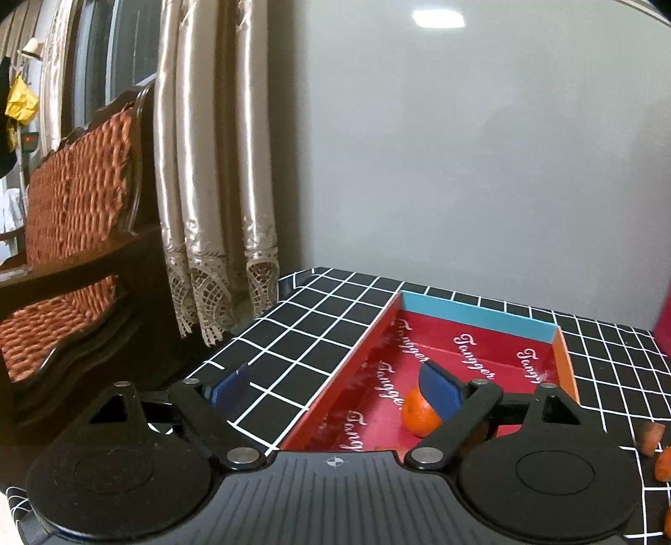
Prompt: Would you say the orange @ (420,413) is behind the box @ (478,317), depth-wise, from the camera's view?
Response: No

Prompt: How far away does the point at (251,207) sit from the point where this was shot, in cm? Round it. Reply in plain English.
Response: The point at (251,207) sits 49cm from the camera.

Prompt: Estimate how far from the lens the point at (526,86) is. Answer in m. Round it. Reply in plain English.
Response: The z-distance from the camera to the point at (526,86) is 0.31m.

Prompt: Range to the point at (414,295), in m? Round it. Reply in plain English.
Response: The point at (414,295) is at a depth of 0.31m.

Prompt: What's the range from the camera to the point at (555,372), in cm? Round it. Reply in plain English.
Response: The camera sees the point at (555,372) at a depth of 22cm.

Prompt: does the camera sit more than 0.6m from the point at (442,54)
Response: No

